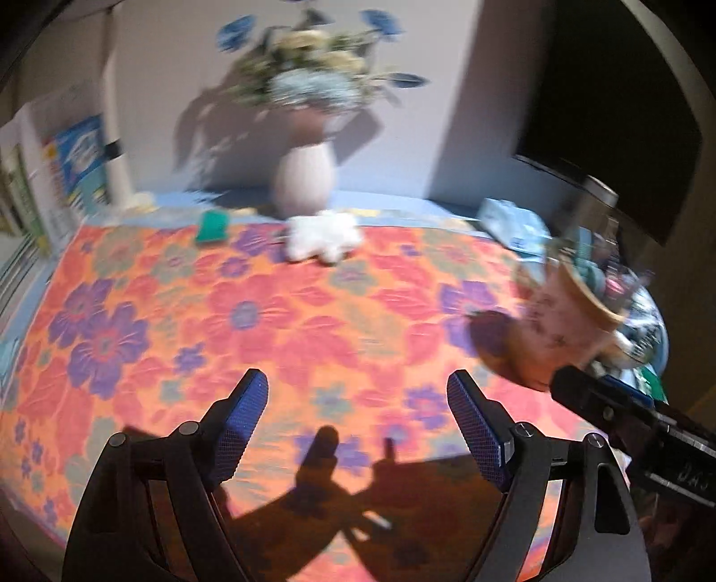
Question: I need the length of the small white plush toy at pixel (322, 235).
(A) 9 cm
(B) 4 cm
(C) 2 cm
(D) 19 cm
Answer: A

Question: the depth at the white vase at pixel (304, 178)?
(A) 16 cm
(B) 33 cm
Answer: B

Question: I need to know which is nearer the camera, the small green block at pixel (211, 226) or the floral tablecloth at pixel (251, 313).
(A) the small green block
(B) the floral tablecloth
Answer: B

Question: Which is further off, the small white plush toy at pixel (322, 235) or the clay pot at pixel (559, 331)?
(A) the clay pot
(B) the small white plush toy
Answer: B

